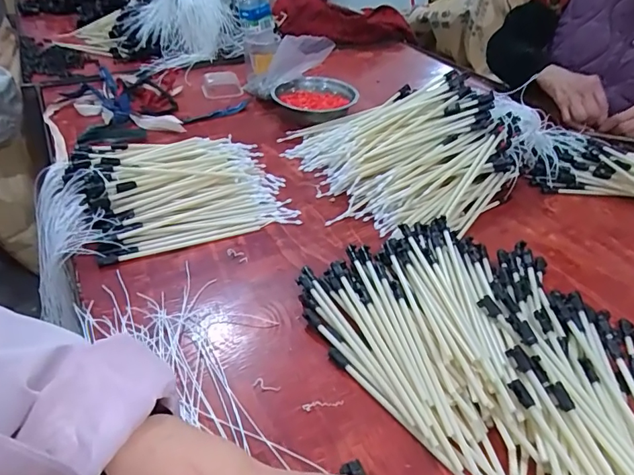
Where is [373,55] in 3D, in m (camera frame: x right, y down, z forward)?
(0.153, -0.497, 1.256)

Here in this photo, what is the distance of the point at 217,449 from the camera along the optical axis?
0.243m

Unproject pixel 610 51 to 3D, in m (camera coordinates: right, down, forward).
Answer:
(0.554, -0.352, 0.870)

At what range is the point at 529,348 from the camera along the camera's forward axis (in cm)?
41.5

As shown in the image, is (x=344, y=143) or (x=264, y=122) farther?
(x=264, y=122)

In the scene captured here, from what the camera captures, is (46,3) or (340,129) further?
(46,3)

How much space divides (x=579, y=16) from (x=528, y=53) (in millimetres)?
123

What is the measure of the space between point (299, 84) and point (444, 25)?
41.21 inches

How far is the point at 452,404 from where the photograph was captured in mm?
403

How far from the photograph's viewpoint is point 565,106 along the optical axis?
32.64 inches

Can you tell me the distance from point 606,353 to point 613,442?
10.0cm

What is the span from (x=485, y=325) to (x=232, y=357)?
250 millimetres

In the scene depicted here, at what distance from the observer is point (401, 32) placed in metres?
1.357

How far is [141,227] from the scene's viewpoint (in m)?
0.574

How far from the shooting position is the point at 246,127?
0.875 m

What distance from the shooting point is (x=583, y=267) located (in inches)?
22.96

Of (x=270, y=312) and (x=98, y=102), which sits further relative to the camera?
(x=98, y=102)

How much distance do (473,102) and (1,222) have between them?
124.3 cm

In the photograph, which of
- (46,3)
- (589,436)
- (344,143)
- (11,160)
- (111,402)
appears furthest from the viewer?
(46,3)

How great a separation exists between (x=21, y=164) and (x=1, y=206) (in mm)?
129

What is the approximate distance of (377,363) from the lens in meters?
0.443

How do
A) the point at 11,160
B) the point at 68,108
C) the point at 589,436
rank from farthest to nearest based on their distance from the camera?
the point at 11,160 → the point at 68,108 → the point at 589,436

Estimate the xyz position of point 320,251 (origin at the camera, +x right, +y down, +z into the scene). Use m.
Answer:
(0.004, 0.018, 0.594)
